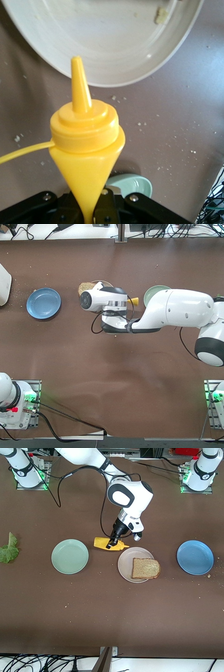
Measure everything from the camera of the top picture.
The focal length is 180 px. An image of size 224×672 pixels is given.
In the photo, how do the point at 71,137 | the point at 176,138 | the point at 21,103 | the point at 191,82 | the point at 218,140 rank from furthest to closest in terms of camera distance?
the point at 218,140 → the point at 176,138 → the point at 191,82 → the point at 21,103 → the point at 71,137

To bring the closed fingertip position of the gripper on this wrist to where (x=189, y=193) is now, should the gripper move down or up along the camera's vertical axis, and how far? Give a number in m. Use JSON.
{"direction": "down", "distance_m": 0.209}

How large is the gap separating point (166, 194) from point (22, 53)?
0.489 meters

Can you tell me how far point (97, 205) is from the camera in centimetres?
10.1

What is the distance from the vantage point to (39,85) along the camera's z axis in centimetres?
17.7

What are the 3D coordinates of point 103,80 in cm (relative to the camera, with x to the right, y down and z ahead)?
(-0.9, -3.3, 18.9)

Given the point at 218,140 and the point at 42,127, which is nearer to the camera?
the point at 42,127

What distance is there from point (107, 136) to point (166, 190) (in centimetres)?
44.8

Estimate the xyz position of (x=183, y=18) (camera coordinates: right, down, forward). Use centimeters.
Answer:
(8.2, -10.6, 20.6)

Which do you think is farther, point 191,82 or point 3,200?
point 191,82

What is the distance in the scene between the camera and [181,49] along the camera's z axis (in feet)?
0.850

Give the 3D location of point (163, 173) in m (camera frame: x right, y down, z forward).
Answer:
(0.119, 0.142, 0.417)

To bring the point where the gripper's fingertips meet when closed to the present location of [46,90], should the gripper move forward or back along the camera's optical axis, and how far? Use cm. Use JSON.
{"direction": "forward", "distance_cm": 2.0}

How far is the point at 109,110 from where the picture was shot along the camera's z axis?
0.105 meters

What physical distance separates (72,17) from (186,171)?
18.40 inches

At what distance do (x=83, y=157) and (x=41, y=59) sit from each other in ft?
0.373

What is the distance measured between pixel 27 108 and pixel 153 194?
386 mm

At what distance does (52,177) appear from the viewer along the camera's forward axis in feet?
0.797

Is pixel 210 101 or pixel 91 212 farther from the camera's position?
pixel 210 101

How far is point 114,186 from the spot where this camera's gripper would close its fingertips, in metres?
0.120

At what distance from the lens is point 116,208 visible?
3.74 inches

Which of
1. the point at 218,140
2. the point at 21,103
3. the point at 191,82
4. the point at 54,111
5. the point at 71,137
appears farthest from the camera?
the point at 218,140

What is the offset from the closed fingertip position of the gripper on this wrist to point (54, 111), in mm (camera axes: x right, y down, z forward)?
(-50, -61, 36)

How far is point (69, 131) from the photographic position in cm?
9.5

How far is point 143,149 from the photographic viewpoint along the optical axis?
327 mm

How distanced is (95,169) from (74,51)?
0.387 ft

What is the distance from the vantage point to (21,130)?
18.9 centimetres
